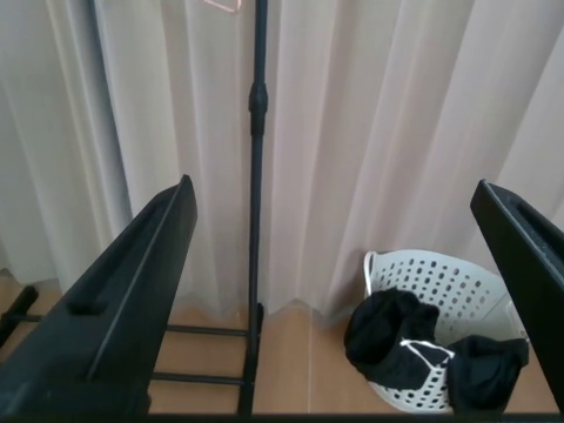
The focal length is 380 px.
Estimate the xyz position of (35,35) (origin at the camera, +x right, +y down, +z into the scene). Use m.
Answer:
(-0.528, -0.378, 0.848)

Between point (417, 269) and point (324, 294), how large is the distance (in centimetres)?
31.1

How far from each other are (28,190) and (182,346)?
63.4 centimetres

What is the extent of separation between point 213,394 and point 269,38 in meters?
0.945

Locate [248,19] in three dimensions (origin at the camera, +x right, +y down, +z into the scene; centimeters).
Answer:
(-7.0, -41.0, 81.7)

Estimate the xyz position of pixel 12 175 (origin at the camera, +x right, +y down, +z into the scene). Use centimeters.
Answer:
(-73.5, -9.8, 108.3)

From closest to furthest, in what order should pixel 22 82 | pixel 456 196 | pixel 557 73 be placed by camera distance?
1. pixel 557 73
2. pixel 22 82
3. pixel 456 196

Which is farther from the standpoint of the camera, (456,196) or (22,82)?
(456,196)

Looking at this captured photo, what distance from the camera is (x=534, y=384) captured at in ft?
3.869

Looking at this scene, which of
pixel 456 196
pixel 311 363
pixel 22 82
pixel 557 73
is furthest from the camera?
pixel 311 363

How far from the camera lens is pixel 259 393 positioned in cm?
110.5

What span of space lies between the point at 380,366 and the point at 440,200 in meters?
0.487

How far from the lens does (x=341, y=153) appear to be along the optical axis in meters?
0.964

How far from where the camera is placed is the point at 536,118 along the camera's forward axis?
84.6 centimetres

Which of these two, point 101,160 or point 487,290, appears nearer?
point 101,160

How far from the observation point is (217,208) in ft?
3.499

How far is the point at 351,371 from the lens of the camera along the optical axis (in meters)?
1.178

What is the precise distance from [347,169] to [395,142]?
0.138 meters

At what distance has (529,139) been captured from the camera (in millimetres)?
879

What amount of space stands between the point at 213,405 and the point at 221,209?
1.788 feet

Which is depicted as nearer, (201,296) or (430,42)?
(430,42)

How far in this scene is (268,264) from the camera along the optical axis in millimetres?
1169

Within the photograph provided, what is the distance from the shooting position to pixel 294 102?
0.877 meters
